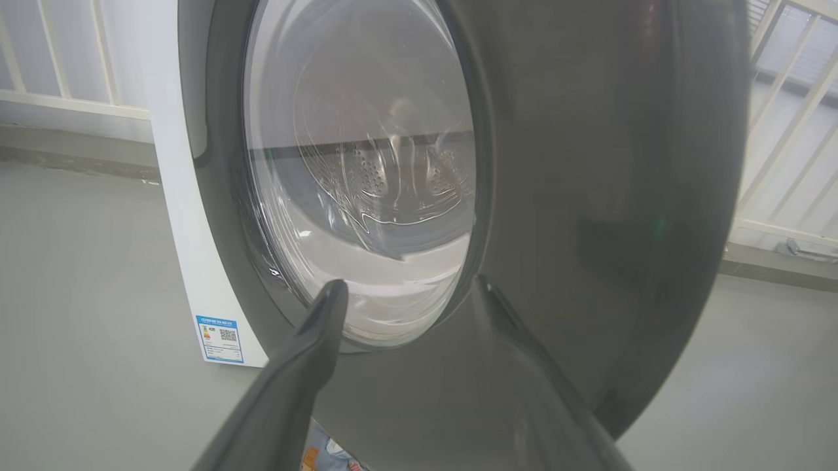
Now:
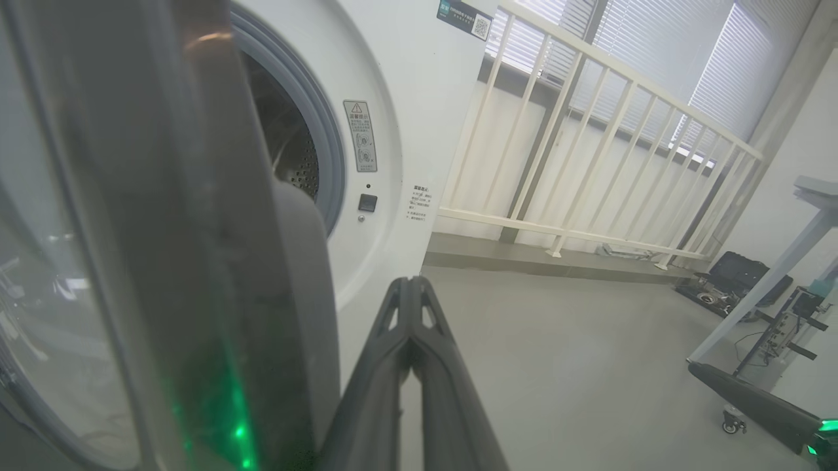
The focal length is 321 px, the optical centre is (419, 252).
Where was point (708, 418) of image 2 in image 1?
out of view
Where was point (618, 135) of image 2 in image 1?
[824, 101]
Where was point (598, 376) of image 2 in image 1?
[767, 390]
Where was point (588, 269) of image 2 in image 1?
[764, 268]
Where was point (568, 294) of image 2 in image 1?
[733, 295]
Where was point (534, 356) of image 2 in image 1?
[685, 355]
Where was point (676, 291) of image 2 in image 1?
out of view
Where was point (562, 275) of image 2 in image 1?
[726, 271]
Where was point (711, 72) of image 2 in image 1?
out of view
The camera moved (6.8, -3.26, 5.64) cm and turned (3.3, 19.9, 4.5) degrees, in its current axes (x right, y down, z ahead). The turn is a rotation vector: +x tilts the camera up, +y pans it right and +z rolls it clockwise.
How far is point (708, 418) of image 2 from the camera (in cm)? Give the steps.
Same point in image 1: out of view, so can't triangulate
Depth by eye ≈ 95.0 cm
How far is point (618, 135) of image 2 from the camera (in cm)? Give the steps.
Same point in image 1: (824, 101)
Lens distortion: too large to triangulate
Depth by eye ≈ 160.3 cm
